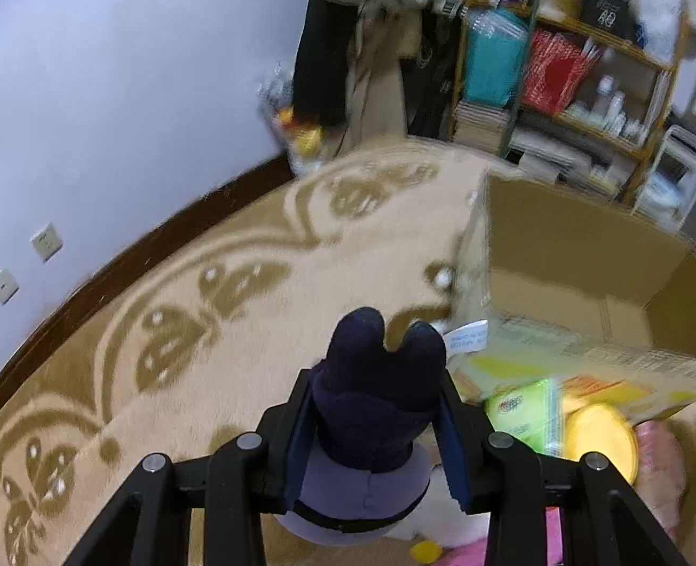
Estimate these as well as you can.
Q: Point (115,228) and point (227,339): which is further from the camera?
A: point (115,228)
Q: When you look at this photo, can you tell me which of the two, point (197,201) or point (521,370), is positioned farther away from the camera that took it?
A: point (197,201)
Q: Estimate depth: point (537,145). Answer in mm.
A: about 908 millimetres
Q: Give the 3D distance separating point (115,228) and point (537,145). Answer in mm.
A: about 1416 millimetres
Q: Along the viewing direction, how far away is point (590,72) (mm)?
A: about 683 millimetres
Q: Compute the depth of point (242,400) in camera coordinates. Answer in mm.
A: about 231 millimetres
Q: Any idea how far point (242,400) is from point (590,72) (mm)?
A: about 1242 millimetres
